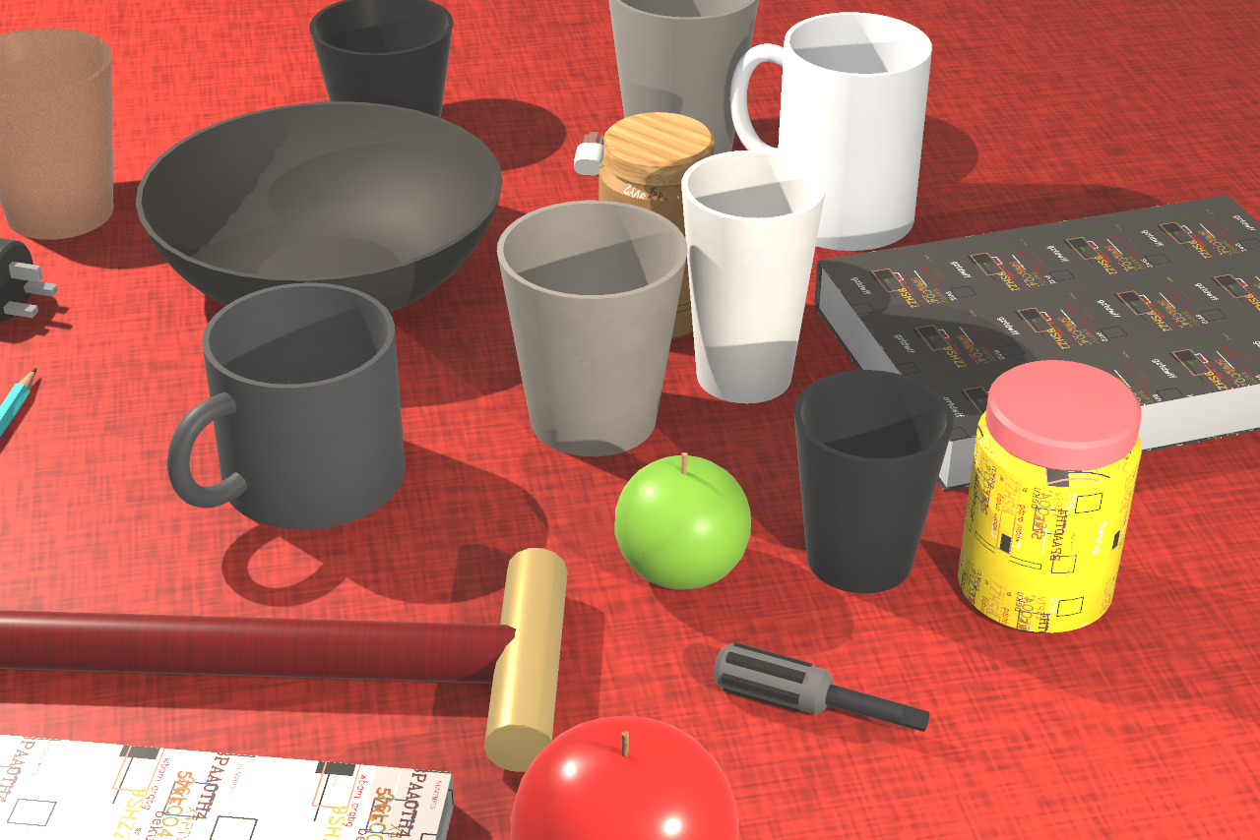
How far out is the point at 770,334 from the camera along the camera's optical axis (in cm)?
99.2

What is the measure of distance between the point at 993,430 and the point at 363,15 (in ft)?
1.873

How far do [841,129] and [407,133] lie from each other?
0.250m

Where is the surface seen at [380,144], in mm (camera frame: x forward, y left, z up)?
(1157, 144, 160)

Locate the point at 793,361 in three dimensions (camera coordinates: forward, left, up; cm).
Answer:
(102.3, -8.4, 3.0)

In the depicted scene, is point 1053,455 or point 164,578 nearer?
point 1053,455

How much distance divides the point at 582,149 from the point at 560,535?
1.171 ft

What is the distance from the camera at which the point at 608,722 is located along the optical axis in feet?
2.396

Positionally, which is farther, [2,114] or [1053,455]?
[2,114]

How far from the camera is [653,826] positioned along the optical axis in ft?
2.281

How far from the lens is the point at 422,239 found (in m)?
1.131

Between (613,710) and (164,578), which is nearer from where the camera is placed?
(613,710)

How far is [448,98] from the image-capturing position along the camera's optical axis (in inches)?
50.87

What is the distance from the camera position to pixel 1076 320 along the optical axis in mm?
1028

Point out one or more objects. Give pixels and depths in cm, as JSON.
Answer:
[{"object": "screwdriver", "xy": [801, 687], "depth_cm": 82.7}, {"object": "jar", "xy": [1049, 496], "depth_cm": 82.8}]

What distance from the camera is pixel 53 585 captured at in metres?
0.901

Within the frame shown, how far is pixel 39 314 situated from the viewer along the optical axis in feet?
3.551

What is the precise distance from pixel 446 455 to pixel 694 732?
0.730 feet
